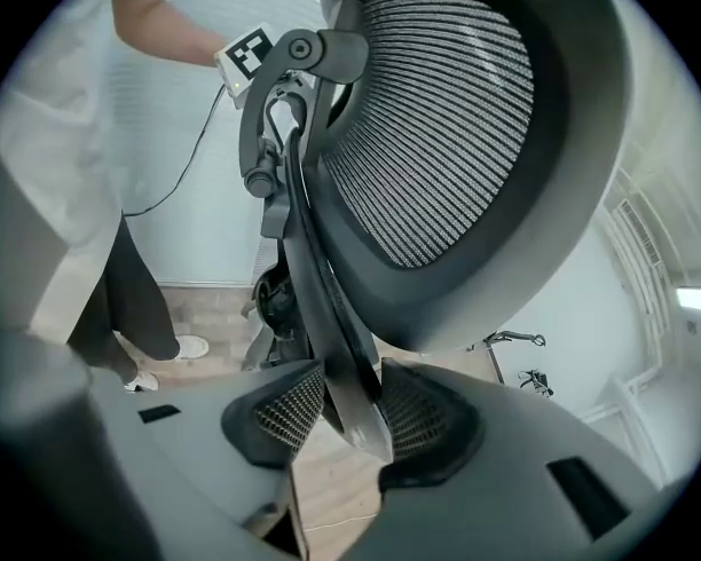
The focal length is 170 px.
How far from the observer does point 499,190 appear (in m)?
0.064

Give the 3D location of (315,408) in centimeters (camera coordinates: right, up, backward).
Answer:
(-2.3, -8.4, -9.9)

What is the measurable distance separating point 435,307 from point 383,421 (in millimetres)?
89

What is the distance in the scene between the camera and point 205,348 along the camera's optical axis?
0.773m

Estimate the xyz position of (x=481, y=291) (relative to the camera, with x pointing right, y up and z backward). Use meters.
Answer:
(0.072, -0.007, -0.081)

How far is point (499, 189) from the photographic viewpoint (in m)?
0.064

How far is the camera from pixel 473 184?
7.3 centimetres

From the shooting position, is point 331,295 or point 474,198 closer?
point 474,198

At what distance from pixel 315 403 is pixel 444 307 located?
101mm

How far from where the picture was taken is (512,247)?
65 millimetres

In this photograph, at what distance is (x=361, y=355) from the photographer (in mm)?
106

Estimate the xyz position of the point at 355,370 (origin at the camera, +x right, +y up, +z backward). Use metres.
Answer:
(0.003, -0.058, -0.105)

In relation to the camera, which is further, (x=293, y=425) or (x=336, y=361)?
(x=336, y=361)

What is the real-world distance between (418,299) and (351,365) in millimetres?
60

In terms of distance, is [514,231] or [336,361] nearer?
[514,231]

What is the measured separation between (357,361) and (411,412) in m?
0.044

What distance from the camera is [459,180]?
0.253ft

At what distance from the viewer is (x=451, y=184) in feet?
0.265

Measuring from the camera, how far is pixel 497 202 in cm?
6.5

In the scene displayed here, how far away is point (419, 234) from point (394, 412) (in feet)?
0.368
